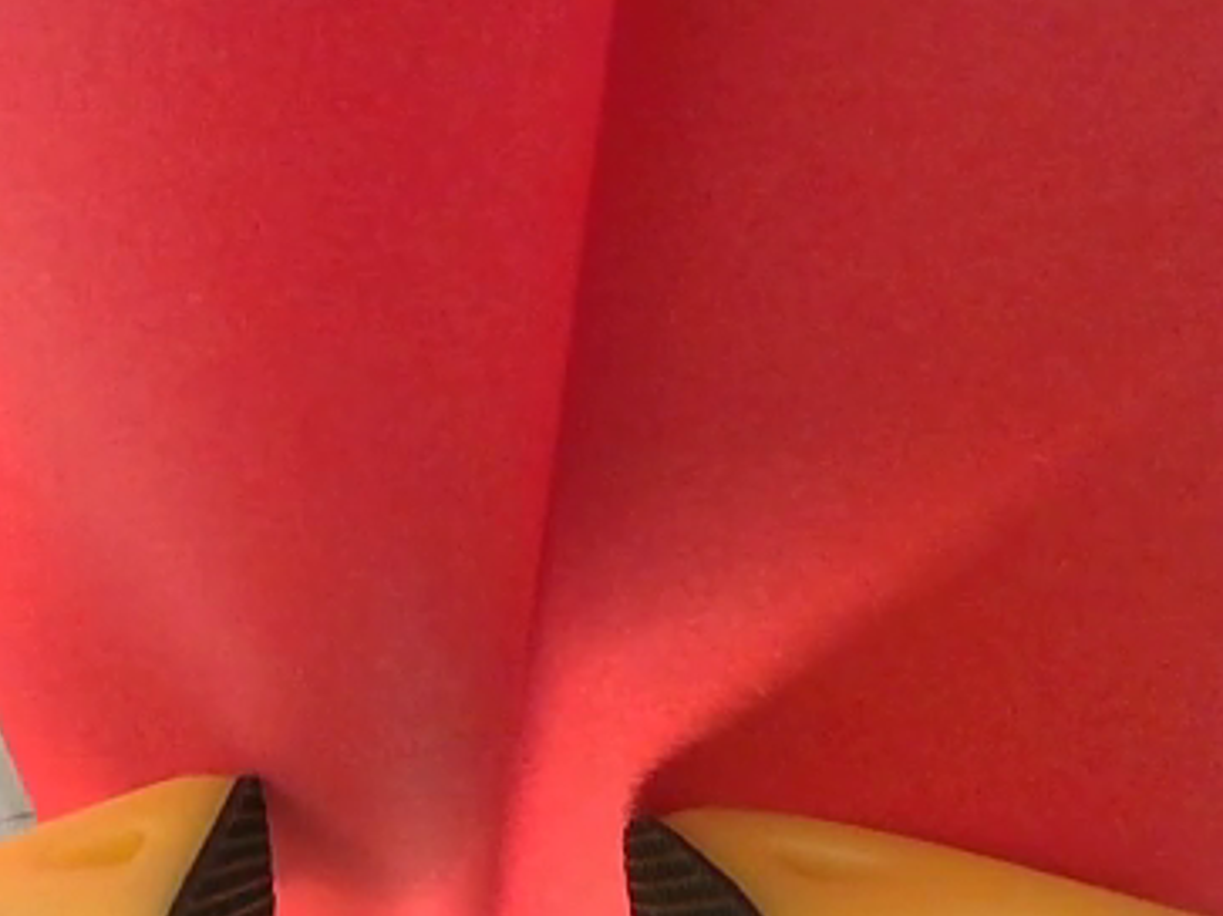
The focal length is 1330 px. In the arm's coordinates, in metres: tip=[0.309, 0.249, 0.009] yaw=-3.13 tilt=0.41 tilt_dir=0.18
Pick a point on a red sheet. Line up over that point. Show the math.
Red sheet: pixel (591, 170)
Spot straight below the gripper: (473, 840)
Gap right in the picture ~ 0.007 m
Gap up in the picture ~ 0.052 m
Picture right, in the arm's axes = (cos(yaw), sin(yaw)) = (cos(-3.13), sin(-3.13)) = (-1.000, -0.012)
Picture up, in the arm's axes = (-sin(yaw), cos(yaw)) = (0.012, -1.000)
Move = gap right * picture right + gap up * picture up = 0.007 * (-1.000, -0.012) + 0.052 * (0.012, -1.000) = (-0.006, -0.052) m
Target = tip + move = (0.309, 0.249) + (-0.006, -0.052) = (0.303, 0.197) m
Distance to move = sqrt((-0.006)**2 + (-0.052)**2) = 0.052 m
Already lined up (within 0.02 m)? 0.052 >= 0.02, so no
